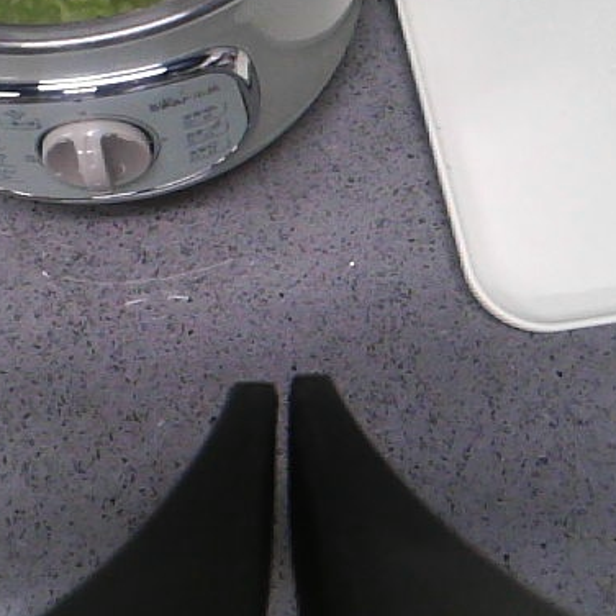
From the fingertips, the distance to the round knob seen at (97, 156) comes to 17.9 cm.
